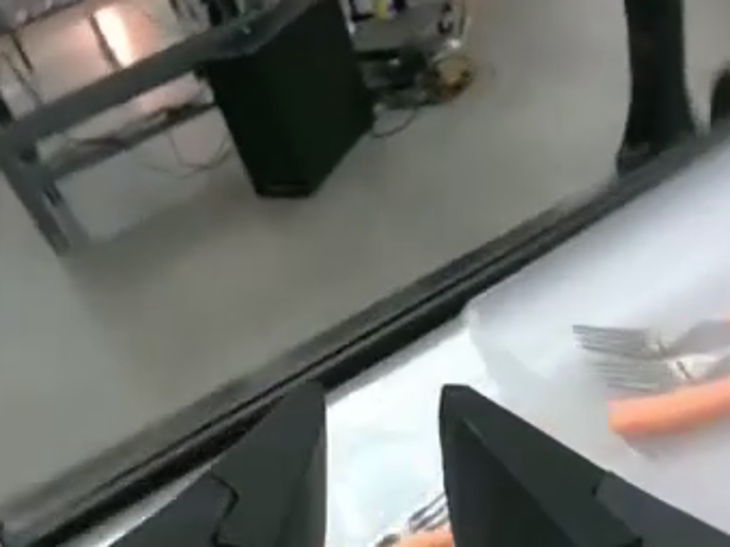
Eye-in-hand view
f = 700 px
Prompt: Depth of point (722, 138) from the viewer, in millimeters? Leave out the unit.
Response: 578

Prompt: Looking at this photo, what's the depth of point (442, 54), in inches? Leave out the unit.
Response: 128.4

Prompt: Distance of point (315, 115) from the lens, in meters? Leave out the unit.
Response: 2.601

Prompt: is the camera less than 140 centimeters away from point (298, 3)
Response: nope

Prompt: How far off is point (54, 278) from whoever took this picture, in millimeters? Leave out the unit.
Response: 2701

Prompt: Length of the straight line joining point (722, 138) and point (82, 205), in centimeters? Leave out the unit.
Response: 309.2

